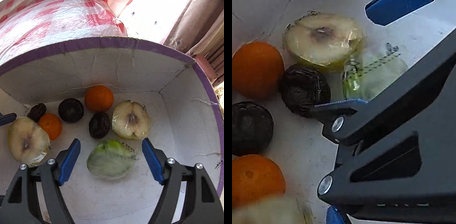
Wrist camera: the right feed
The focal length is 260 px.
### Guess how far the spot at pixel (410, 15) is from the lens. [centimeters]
26.7 centimeters

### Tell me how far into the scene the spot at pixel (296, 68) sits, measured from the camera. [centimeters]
18.8 centimeters

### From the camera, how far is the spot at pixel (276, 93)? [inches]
8.1 inches

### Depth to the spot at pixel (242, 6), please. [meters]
0.186 meters

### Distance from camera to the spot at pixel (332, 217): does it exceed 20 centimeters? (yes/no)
no

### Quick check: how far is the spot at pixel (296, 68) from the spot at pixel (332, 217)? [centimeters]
11.5 centimeters

